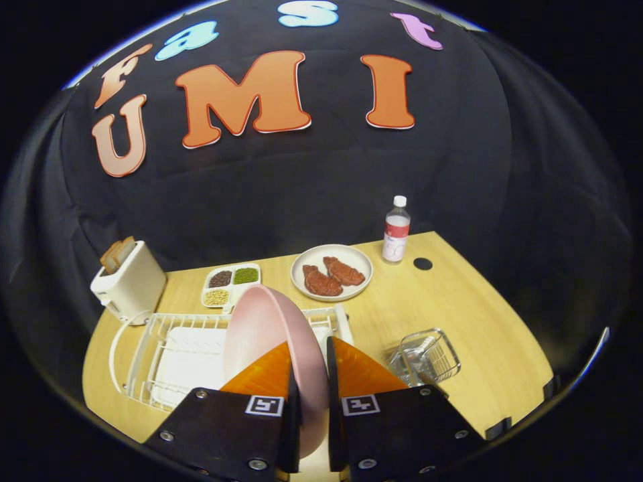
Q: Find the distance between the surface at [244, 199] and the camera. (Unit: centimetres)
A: 58.3 centimetres
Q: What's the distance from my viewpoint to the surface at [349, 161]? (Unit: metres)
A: 0.568 metres
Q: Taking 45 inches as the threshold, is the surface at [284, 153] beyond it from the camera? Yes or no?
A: no
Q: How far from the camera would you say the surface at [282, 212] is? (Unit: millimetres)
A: 627 millimetres
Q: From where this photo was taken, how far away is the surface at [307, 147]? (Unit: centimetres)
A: 52.9 centimetres
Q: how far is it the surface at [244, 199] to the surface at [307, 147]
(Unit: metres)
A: 0.237 metres
